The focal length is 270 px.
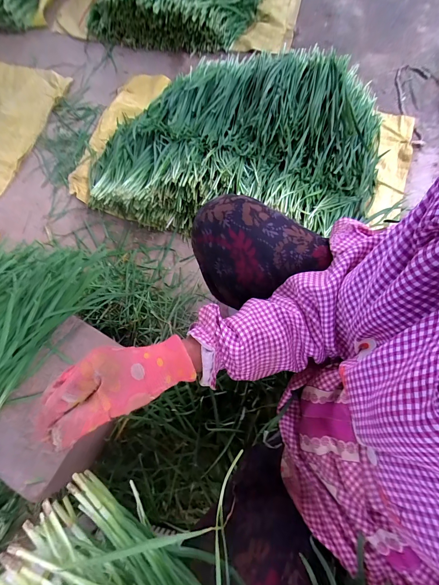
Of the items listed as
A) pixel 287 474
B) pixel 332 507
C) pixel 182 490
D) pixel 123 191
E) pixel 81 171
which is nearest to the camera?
pixel 332 507

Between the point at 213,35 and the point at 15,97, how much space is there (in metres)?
0.733

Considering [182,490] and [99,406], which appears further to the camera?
[182,490]

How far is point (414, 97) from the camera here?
0.912 meters

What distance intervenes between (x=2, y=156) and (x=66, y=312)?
0.780 m

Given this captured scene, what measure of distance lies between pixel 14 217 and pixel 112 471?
2.645ft

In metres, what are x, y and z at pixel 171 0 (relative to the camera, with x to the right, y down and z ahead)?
(-0.149, -0.903, 0.834)

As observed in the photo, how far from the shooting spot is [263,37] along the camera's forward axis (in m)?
1.040

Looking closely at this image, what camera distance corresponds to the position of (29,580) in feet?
0.617

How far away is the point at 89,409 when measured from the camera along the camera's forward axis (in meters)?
0.232

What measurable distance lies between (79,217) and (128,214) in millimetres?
161

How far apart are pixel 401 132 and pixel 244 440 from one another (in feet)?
3.397

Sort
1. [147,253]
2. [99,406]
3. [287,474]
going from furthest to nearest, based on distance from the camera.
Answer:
[147,253] → [287,474] → [99,406]

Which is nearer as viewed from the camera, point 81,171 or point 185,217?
point 185,217

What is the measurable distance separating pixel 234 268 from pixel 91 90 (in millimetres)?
1024

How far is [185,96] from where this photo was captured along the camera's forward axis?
0.800 metres

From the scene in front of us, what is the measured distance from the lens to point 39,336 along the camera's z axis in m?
0.505

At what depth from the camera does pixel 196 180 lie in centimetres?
64.7

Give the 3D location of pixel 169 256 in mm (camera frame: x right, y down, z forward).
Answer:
(-146, -104, 786)

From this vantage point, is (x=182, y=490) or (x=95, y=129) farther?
(x=95, y=129)

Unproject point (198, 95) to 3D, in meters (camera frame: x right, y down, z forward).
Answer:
(-0.062, -0.587, 0.801)

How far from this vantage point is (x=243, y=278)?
366 mm

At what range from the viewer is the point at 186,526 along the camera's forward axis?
596 mm
